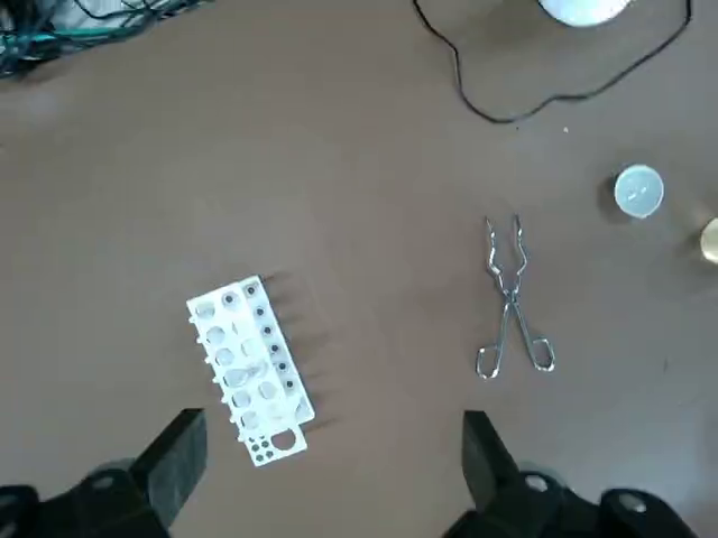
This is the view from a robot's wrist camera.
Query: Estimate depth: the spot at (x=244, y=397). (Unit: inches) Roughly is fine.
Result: It's roughly 21 in from the lens.
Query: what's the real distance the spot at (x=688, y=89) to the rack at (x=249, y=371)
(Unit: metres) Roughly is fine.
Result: I'd say 0.69 m.
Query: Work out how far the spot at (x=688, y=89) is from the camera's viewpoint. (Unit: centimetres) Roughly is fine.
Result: Roughly 58 cm.
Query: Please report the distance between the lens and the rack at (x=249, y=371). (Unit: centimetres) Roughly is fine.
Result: I'd estimate 53 cm.
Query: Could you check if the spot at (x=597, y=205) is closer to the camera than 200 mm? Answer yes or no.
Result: No
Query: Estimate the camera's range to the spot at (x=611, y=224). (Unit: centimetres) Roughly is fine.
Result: Roughly 60 cm from the viewpoint.
